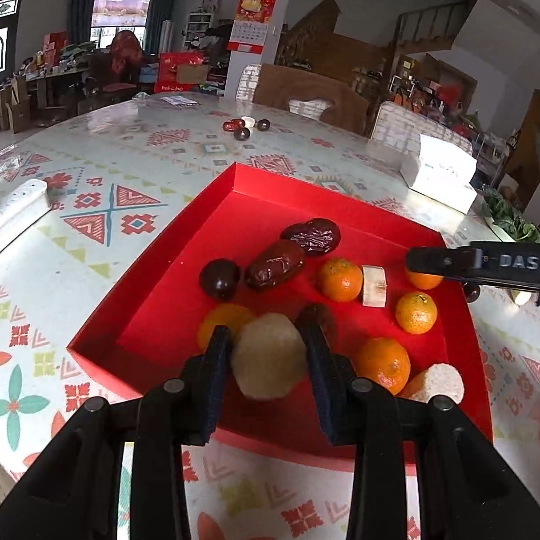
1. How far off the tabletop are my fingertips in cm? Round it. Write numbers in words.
Four centimetres.
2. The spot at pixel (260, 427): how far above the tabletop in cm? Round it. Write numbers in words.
Zero centimetres.
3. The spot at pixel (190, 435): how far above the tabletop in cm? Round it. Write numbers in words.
Six centimetres.
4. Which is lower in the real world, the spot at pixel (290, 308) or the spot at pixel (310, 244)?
The spot at pixel (290, 308).
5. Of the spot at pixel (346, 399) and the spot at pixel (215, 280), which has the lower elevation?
The spot at pixel (215, 280).
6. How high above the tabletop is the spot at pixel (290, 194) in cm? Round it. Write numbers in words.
Two centimetres.
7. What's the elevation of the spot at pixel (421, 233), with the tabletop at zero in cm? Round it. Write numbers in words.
Three centimetres.
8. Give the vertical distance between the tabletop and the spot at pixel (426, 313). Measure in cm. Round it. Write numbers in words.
Three centimetres.
